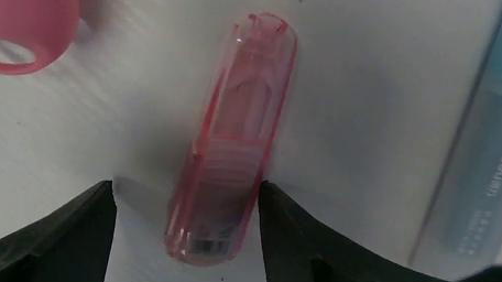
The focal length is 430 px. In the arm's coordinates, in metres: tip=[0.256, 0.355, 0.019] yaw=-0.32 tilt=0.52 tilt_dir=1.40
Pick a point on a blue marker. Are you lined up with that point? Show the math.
Blue marker: pixel (494, 161)
Going straight down, the gripper lands at: (185, 192)
Error right in the image ≈ 0.096 m
Error up in the image ≈ 0.017 m
Image right, in the arm's axes = (cos(yaw), sin(yaw)) = (cos(-0.32), sin(-0.32)) = (0.949, -0.315)
Image up, in the arm's axes = (-sin(yaw), cos(yaw)) = (0.315, 0.949)
Move = error right × image right + error up × image up = 0.096 × (0.949, -0.315) + 0.017 × (0.315, 0.949) = (0.096, -0.014) m
Goal = tip + move = (0.256, 0.355) + (0.096, -0.014) = (0.352, 0.341) m
Length of the move = √(0.096² + (-0.014)²) = 0.097 m
Lined up (within 0.02 m)? 0.097 ≥ 0.02, so no
